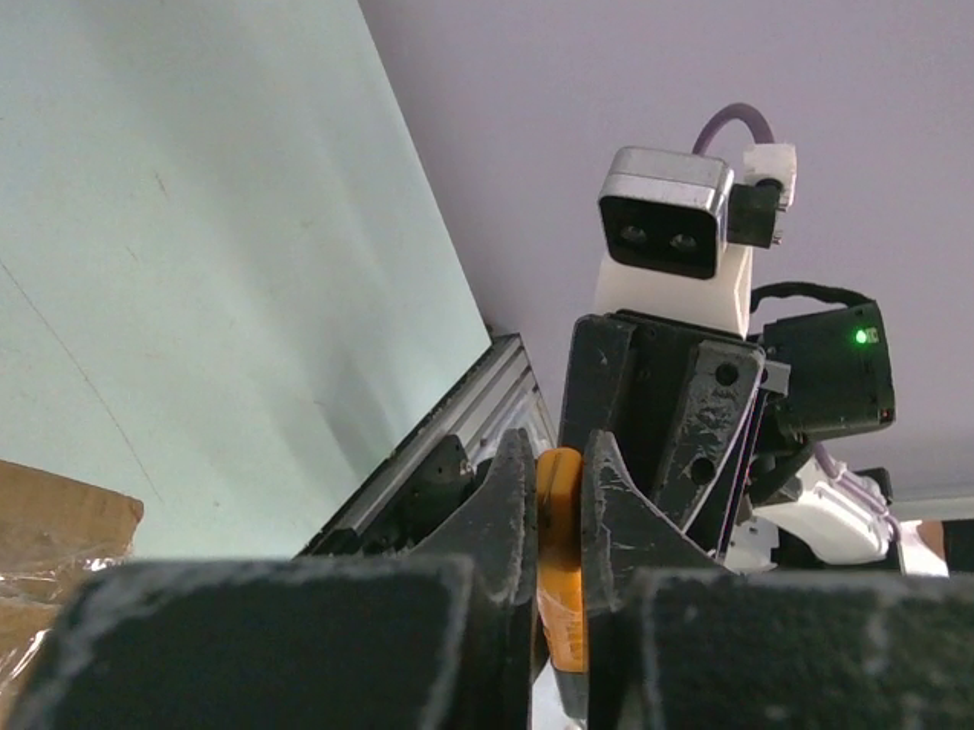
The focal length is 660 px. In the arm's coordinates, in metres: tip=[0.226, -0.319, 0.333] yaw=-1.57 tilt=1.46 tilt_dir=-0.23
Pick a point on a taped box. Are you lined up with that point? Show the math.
Taped box: pixel (22, 530)
Spot straight below the gripper: (119, 509)
Gap right in the picture ≈ -0.026 m
Gap up in the picture ≈ -0.012 m
Picture right, in the arm's axes = (cos(yaw), sin(yaw)) = (cos(-1.57), sin(-1.57)) = (0.001, -1.000)
Picture up, in the arm's axes = (-sin(yaw), cos(yaw)) = (1.000, 0.001)
Move = gap right × picture right + gap up × picture up = -0.026 × (0.001, -1.000) + (-0.012) × (1.000, 0.001) = (-0.012, 0.026) m
Target = tip + move = (0.226, -0.319) + (-0.012, 0.026) = (0.214, -0.293) m
Length of the move = √((-0.012)² + 0.026²) = 0.029 m
Lined up (within 0.02 m)? 0.029 ≥ 0.02, so no
